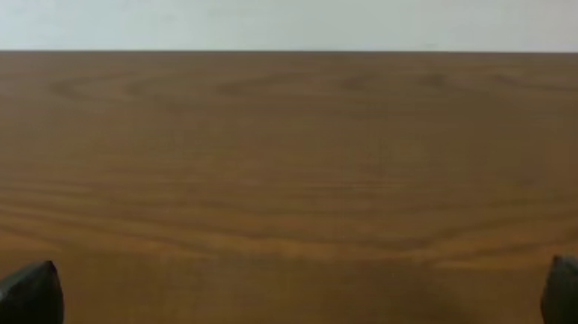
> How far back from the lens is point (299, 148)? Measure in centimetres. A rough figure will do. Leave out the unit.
43
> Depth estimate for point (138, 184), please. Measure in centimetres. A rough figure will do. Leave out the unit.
40
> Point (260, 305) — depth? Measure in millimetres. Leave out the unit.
302
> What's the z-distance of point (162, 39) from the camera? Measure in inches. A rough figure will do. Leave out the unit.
24
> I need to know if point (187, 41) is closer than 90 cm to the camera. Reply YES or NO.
YES.
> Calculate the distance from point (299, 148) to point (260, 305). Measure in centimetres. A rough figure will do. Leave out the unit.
17
